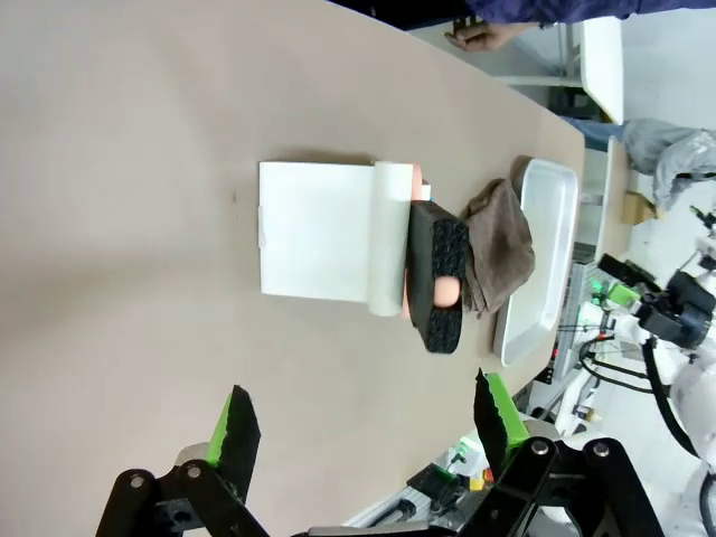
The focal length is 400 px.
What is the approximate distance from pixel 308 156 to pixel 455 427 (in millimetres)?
527

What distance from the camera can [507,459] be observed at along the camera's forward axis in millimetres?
100

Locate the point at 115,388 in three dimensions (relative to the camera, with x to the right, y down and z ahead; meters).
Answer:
(-0.174, 0.069, 0.239)

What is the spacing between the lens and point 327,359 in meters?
0.39

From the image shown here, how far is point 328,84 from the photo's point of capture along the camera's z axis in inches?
12.11

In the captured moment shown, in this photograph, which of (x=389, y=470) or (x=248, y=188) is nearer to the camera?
(x=248, y=188)

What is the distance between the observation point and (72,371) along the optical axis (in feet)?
0.70

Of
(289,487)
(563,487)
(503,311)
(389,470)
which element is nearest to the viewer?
(563,487)

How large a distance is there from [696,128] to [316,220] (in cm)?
395.3

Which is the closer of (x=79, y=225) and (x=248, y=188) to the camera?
(x=79, y=225)

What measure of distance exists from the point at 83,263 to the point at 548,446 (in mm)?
256

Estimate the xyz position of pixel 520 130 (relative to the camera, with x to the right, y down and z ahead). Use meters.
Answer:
(0.248, -0.255, 0.581)

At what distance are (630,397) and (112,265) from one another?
4101 millimetres

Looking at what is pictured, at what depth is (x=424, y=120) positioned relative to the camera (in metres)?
0.41

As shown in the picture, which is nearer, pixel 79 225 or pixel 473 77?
pixel 79 225

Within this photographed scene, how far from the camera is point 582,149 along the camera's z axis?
0.85m

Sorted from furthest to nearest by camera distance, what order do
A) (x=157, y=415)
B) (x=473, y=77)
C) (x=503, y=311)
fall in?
(x=503, y=311) > (x=473, y=77) > (x=157, y=415)

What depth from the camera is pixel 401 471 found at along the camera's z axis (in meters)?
0.56

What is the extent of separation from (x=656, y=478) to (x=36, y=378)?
181.10 inches

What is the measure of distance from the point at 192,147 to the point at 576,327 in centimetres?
202.0

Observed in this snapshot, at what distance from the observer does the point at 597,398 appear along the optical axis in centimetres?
339.1

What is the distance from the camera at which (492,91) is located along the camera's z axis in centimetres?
49.6

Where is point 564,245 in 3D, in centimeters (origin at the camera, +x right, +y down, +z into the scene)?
(44.4, -9.8, 82.6)
